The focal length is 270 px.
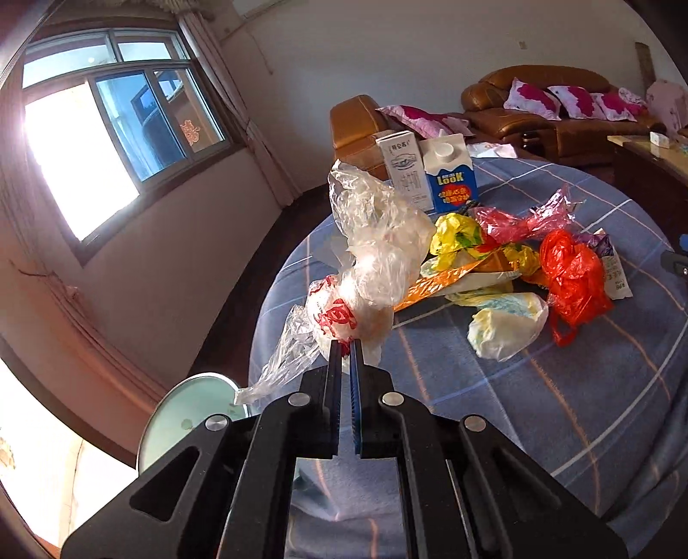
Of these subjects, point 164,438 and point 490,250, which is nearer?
point 490,250

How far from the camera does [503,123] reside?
1.287 m

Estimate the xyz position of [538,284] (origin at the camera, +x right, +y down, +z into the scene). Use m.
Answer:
(0.171, 0.001, 0.188)

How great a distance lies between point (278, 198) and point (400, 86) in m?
1.612

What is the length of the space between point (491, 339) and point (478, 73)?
282.4 cm

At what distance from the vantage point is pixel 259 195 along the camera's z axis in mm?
2157

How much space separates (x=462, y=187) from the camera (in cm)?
34.3

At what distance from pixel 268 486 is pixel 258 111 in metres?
2.792

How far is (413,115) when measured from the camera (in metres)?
1.187

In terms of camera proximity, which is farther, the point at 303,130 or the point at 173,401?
the point at 303,130

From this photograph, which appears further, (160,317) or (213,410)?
(160,317)

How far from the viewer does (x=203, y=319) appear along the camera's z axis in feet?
4.351

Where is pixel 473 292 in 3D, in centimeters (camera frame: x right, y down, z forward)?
(10.5, 0.7, 19.8)

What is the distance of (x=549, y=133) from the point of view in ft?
3.874

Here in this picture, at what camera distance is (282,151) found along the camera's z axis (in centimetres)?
234.4

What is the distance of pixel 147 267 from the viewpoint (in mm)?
1028

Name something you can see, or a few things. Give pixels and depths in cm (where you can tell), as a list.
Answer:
- pink film (525,222)
- blue-and-white carton (449,176): 33.8 cm
- red bag (574,282)
- yellow wrapper (456,234): 21.5 cm

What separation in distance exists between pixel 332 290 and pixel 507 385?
0.471ft
